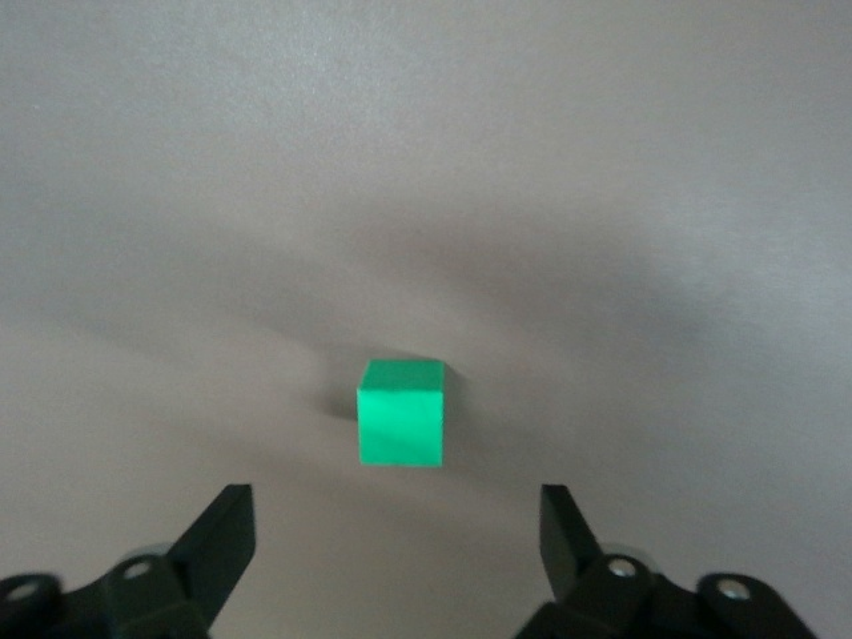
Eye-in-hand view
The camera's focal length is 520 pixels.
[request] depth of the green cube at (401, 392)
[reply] approx. 20.3 centimeters
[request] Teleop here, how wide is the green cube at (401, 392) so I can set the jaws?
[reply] approx. 3.3 centimeters
